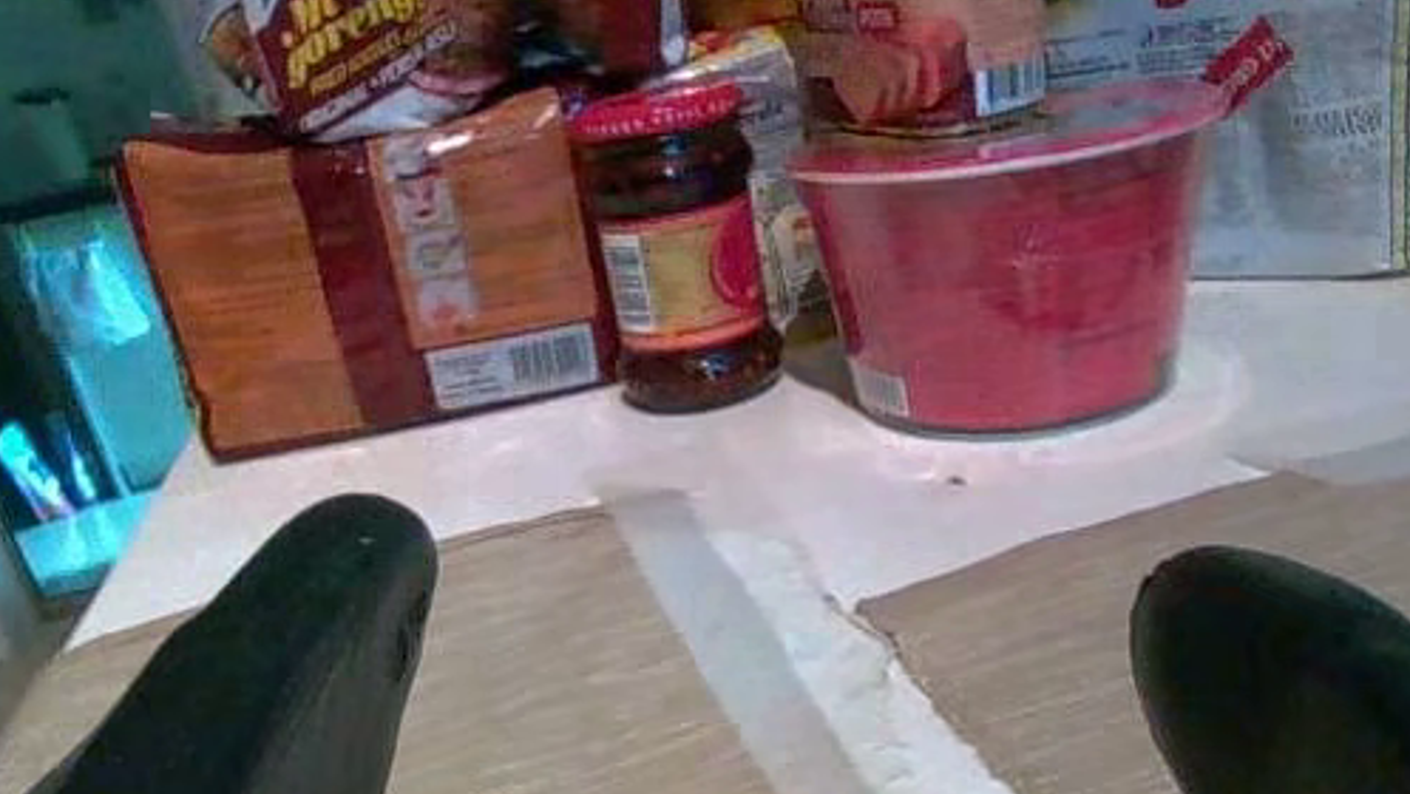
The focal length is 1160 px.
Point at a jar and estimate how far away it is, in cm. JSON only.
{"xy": [668, 157], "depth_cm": 37.7}
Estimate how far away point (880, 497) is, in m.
0.322
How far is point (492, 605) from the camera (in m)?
0.299
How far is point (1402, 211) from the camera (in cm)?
39.1
